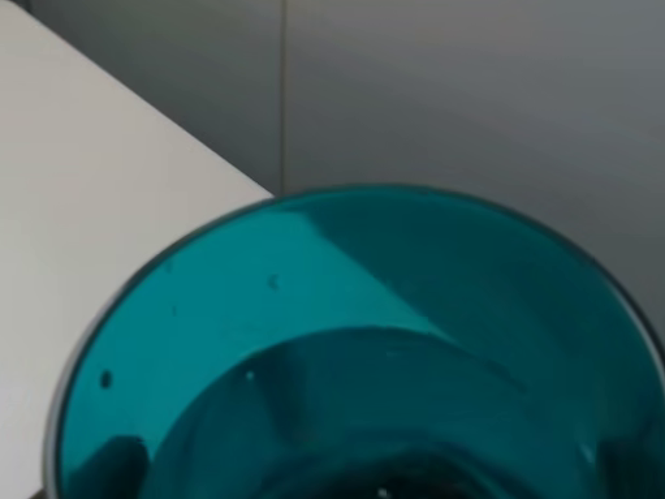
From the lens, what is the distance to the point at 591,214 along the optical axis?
0.472 meters

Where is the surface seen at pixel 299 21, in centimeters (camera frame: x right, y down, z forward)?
(-2.4, -16.8, 58.8)

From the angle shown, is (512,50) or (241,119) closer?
(512,50)

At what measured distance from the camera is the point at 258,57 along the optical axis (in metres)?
0.649

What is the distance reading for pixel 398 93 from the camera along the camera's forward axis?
54.7 cm

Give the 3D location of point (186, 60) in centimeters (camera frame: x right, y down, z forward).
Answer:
(-13.3, -17.3, 73.4)

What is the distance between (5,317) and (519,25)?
0.330 meters

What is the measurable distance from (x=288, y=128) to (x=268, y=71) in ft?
0.162

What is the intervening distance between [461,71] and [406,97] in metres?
0.056

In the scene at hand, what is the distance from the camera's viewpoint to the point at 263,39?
63.1cm

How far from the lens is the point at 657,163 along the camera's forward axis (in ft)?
1.390

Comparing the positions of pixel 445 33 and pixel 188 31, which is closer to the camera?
pixel 445 33

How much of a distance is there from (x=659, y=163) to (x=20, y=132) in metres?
0.416

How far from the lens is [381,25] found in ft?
1.731

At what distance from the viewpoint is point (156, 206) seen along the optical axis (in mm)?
515

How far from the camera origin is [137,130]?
1.861 ft

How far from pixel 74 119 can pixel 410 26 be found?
0.247 meters

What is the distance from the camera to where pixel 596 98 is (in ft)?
1.418

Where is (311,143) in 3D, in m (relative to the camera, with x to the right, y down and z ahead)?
(-0.017, -0.087, 0.652)

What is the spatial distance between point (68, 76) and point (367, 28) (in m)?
0.235

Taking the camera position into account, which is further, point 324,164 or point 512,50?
point 324,164
